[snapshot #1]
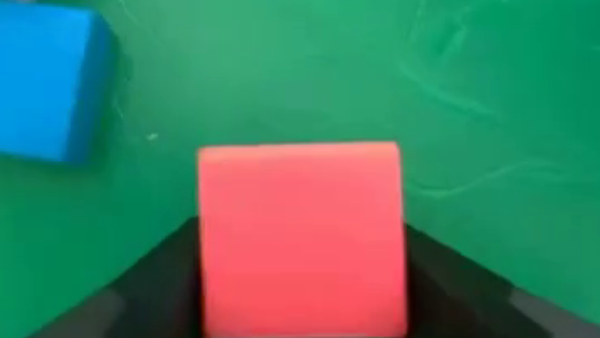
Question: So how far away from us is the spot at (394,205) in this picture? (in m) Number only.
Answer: 0.084

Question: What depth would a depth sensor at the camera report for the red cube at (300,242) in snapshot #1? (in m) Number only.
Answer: 0.082

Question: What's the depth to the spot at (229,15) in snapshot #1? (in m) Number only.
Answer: 0.112

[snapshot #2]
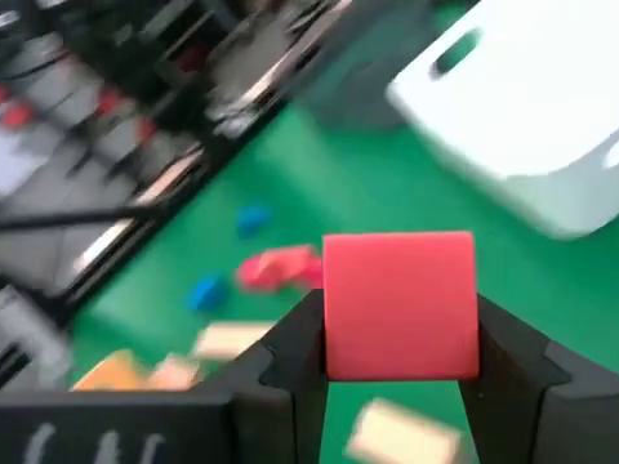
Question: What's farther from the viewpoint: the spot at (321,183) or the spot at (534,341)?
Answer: spot at (321,183)

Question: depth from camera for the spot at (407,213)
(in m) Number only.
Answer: 0.373

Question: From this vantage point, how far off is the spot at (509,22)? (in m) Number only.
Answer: 0.345

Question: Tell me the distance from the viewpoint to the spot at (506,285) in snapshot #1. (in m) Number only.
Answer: 0.078

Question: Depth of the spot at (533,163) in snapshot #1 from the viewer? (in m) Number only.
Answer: 0.115

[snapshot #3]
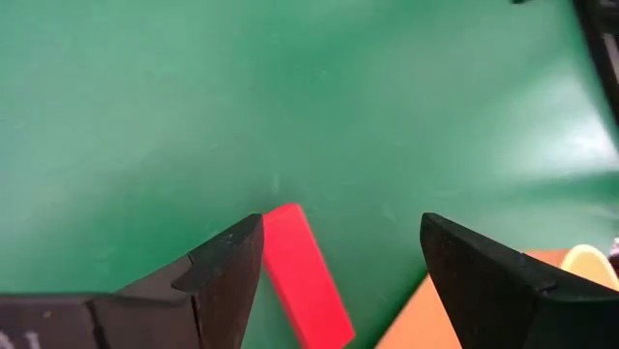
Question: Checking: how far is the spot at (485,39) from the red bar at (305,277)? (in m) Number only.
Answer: 0.231

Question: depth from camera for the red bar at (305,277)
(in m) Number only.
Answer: 0.149

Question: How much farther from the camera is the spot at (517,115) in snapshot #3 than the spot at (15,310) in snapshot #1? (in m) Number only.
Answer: 0.152

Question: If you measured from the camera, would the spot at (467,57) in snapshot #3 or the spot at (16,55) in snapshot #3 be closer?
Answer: spot at (16,55) in snapshot #3

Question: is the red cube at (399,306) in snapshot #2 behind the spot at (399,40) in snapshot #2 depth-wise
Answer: No.

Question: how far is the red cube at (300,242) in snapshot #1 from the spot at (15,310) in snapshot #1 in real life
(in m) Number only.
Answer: 0.067

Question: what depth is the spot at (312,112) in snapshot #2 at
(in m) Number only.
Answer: 0.544

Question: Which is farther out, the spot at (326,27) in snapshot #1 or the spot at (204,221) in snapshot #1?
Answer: spot at (326,27) in snapshot #1

